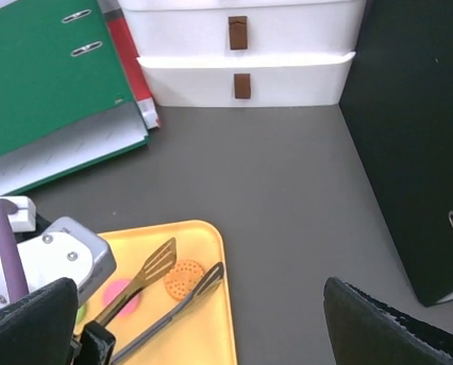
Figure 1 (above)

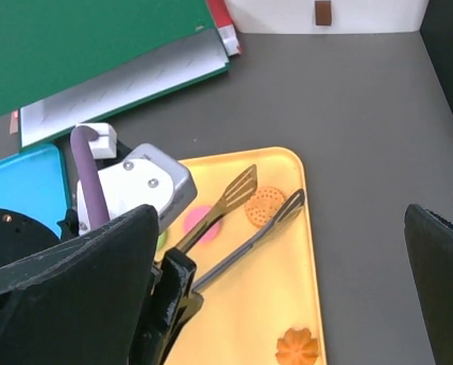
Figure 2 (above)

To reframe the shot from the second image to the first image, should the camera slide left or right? Right.
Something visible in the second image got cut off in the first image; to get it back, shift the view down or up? Down.
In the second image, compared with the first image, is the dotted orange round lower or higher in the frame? Higher.
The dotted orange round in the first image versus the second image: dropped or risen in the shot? Dropped.
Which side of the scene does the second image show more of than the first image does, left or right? Left.
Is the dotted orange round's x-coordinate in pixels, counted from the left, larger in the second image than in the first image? Yes.
